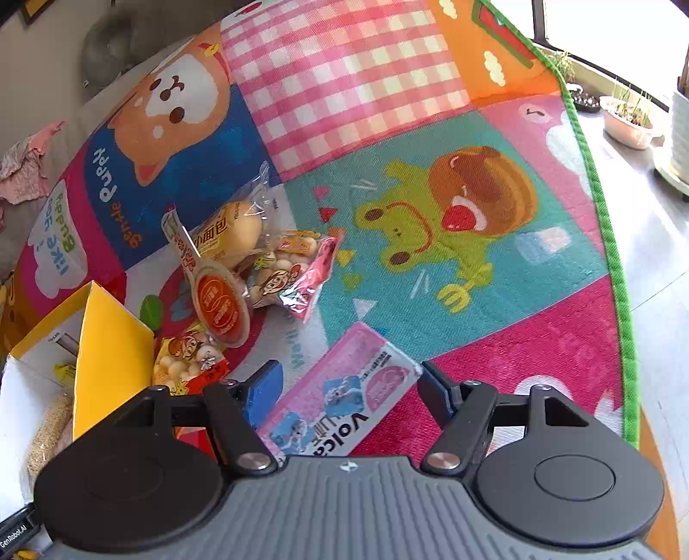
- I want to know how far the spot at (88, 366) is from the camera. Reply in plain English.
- In camera coordinates, the spot at (88, 366) has a depth of 14.2 cm.
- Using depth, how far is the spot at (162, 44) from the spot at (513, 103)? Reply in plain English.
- The distance separating the spot at (162, 44) and the spot at (513, 103) is roughly 97.3 cm.
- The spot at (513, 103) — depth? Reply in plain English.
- The depth at the spot at (513, 103) is 25.1 cm.
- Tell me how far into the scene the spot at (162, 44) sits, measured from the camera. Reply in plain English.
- The camera is separated from the spot at (162, 44) by 61.6 cm.
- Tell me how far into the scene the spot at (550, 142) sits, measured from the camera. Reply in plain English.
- Relative to the camera, the spot at (550, 142) sits at a depth of 22.4 cm.
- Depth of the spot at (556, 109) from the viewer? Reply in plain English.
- The camera sees the spot at (556, 109) at a depth of 23.7 cm.
